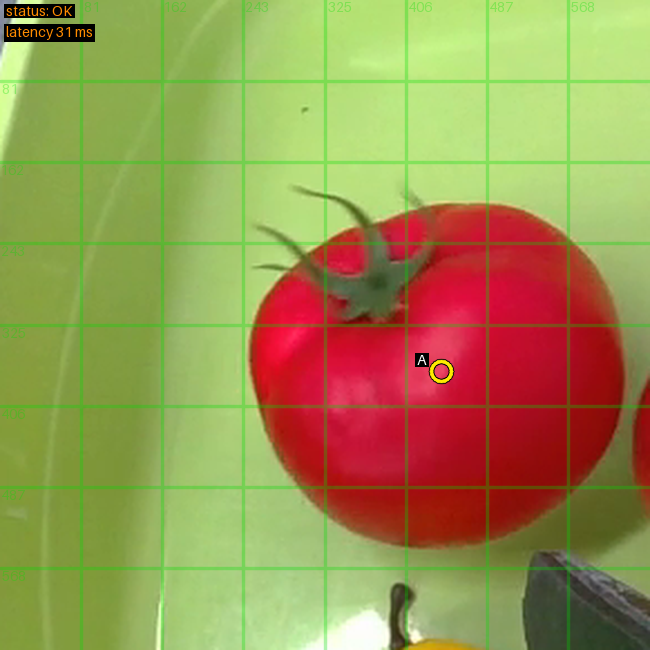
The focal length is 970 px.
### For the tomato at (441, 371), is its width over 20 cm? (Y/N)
N

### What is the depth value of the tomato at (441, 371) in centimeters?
18.7

